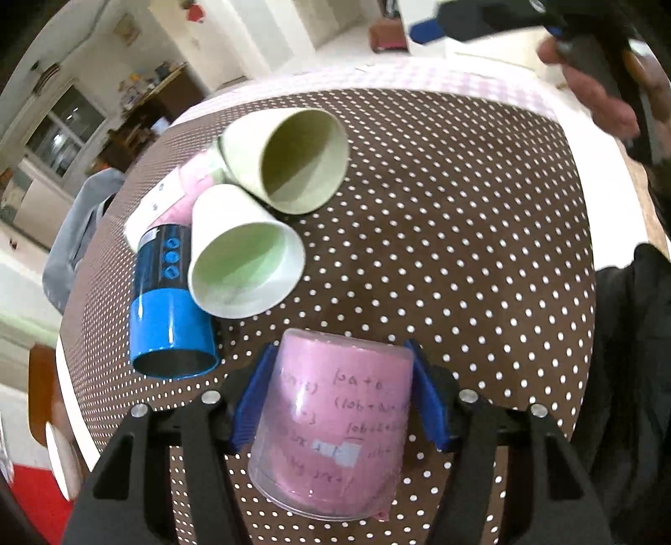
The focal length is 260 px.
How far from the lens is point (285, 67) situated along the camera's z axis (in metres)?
2.181

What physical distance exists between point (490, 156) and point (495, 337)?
138 millimetres

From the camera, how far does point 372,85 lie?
23.6cm

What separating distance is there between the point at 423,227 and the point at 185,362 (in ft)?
0.602

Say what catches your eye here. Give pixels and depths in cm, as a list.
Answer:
- brown dotted tablecloth [461,235]: 14.2 cm
- translucent pink cup [336,424]: 7.3 cm

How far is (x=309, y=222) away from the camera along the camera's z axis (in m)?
0.179

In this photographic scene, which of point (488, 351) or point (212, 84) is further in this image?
point (212, 84)

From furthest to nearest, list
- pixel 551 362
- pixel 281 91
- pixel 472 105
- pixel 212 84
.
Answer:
pixel 212 84
pixel 281 91
pixel 472 105
pixel 551 362

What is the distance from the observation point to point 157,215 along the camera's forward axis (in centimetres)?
15.9

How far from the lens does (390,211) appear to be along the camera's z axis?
163mm

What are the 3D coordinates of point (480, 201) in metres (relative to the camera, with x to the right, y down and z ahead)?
(0.094, -0.053, 0.146)

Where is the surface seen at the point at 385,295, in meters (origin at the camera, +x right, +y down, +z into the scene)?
(0.027, 0.008, 0.143)

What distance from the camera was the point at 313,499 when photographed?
0.063 meters

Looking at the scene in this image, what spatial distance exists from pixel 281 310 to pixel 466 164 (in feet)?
0.551

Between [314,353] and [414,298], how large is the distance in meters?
0.075

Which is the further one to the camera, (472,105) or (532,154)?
(472,105)

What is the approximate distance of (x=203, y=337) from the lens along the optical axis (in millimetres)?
135

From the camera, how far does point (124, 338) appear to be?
0.670 ft
